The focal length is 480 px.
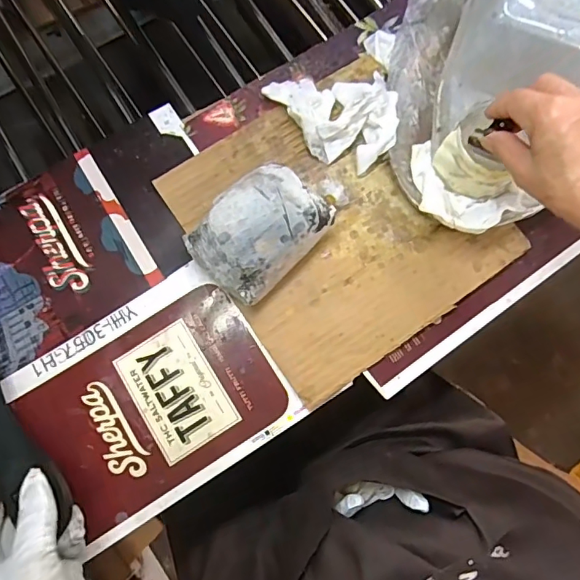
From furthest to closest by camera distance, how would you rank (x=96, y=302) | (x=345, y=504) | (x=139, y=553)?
(x=139, y=553), (x=96, y=302), (x=345, y=504)

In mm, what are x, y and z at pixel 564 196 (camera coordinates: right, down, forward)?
(183, -62, 322)

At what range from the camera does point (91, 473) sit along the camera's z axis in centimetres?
41.2

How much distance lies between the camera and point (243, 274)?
385mm

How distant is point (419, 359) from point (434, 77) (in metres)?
0.281

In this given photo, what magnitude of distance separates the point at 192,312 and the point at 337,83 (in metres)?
0.265

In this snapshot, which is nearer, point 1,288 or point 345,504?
point 345,504

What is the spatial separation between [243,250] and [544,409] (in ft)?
3.768

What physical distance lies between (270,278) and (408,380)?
5.98 inches

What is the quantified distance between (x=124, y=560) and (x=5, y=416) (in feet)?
2.853

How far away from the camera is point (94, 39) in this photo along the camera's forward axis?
3.453ft

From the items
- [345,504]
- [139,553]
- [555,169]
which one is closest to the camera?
[555,169]

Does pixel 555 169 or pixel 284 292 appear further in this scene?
pixel 284 292

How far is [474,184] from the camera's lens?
16.78 inches

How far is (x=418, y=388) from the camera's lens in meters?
0.530

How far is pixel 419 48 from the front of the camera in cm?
48.1

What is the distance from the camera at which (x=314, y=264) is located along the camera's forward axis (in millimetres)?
440

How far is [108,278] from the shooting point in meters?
0.450

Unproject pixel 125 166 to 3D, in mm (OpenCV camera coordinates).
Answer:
(-160, -121, 471)

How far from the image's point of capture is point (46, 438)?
42.5cm

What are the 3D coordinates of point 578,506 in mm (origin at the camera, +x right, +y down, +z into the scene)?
(254, 190, 425)

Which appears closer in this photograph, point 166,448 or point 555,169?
point 555,169

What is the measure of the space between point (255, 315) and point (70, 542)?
22.4 centimetres
